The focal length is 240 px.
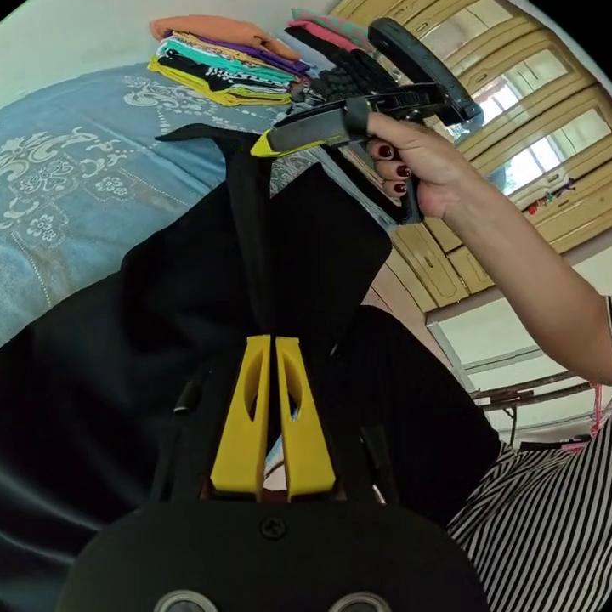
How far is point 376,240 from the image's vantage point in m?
0.685

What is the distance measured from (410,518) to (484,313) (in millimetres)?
2497

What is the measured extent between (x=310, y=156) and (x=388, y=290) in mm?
1524

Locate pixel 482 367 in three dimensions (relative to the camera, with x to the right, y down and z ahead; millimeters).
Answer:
(2083, 617, 2328)

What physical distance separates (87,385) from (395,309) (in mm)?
2098

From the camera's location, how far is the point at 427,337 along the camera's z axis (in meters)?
2.232

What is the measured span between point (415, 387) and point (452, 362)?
2.608 m

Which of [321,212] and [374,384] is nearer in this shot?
[374,384]

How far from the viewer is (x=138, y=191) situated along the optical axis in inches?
13.42

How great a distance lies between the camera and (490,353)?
7.112 ft

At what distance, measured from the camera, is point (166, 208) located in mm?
358

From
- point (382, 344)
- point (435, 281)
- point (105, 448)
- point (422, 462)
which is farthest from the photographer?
point (435, 281)

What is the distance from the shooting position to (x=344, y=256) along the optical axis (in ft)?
1.826

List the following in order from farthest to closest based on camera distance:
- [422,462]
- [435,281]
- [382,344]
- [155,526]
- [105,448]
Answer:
[435,281] → [382,344] → [422,462] → [105,448] → [155,526]

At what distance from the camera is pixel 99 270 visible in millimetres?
257

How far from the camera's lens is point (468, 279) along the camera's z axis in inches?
70.97

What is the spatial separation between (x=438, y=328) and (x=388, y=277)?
2.589 feet

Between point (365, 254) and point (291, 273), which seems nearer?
point (291, 273)

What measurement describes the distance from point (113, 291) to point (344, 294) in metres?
0.413

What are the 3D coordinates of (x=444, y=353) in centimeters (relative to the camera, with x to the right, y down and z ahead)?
(153.9, 46.2, 239.2)

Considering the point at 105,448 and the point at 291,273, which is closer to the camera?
the point at 105,448

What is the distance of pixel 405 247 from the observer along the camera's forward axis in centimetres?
188.6

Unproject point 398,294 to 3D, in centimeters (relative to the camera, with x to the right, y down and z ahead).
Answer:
(83.5, -12.1, 211.3)
